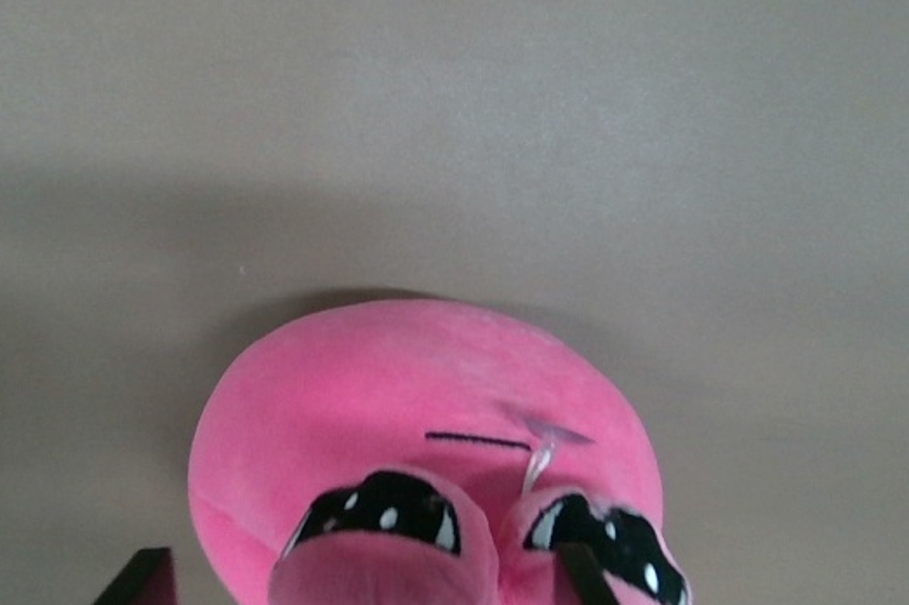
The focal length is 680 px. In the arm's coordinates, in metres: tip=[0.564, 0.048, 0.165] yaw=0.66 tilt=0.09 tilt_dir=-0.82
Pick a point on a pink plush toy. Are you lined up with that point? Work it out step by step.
Pink plush toy: at (407, 548)
Where the gripper would land: (364, 560)
Offset right in the image ≈ 0.011 m
Offset up in the image ≈ 0.003 m
Image right, in the arm's axes = (cos(yaw), sin(yaw)) = (cos(0.66), sin(0.66)) = (0.790, 0.613)
Image up, in the arm's axes = (-sin(yaw), cos(yaw)) = (-0.613, 0.790)
Move = offset right × image right + offset up × image up = 0.011 × (0.790, 0.613) + 0.003 × (-0.613, 0.790) = (0.007, 0.009) m
Target = tip + move = (0.564, 0.048) + (0.007, 0.009) = (0.571, 0.057) m
Distance to move = √(0.007² + 0.009²) = 0.011 m
Lined up (within 0.02 m)? 0.011 < 0.02, so yes
